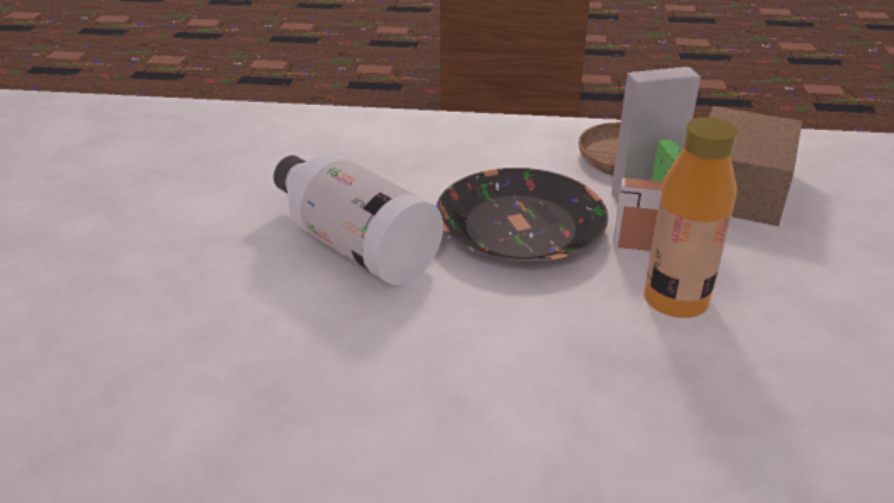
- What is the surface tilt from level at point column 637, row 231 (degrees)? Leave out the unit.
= 90
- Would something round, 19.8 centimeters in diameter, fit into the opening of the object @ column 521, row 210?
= no
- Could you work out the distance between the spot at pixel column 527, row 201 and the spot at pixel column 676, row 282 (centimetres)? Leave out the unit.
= 16.7
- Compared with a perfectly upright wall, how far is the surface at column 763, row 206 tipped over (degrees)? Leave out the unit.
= 0
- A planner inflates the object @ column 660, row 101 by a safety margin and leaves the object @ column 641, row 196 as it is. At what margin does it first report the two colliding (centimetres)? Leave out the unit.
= 4.8
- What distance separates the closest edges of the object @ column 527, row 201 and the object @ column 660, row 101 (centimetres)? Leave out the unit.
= 2.3
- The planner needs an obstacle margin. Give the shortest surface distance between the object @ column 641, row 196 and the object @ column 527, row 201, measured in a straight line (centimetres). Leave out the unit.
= 0.6
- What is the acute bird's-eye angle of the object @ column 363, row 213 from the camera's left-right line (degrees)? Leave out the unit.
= 44
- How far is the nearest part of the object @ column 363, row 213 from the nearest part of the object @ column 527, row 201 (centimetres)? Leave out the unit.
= 1.1
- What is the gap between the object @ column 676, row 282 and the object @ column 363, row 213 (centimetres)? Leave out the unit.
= 14.6
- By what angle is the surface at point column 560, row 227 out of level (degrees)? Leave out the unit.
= 0
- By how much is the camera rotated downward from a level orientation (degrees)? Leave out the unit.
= 36
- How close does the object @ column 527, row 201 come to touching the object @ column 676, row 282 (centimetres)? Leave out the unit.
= 4.5
